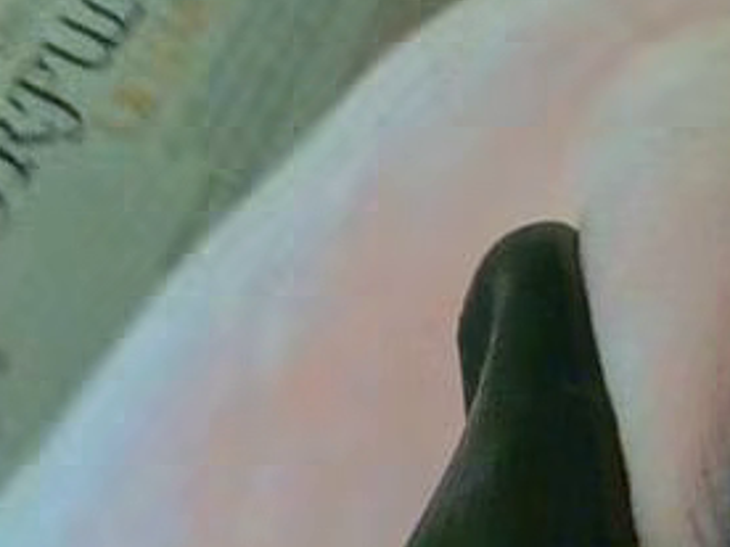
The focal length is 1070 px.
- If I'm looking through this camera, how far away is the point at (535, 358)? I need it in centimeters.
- About 7.2 centimeters.
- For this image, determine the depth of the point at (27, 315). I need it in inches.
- Around 32.7 inches.
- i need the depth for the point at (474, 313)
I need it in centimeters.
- About 8.3 centimeters from the camera.
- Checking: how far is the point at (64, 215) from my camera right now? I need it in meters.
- I'd say 0.876 meters.
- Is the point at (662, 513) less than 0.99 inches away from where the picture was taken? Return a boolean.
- False
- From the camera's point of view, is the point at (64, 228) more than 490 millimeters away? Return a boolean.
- True
